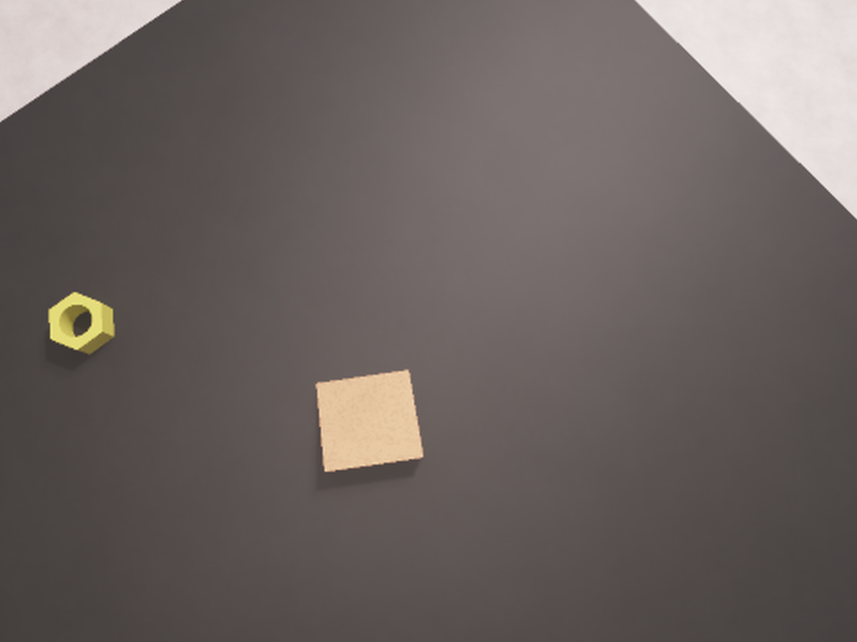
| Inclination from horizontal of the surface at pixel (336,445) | 16° |
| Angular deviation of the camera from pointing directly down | 13° |
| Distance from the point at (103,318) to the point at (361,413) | 17 cm |
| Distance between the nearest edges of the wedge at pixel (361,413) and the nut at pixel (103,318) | 13 cm |
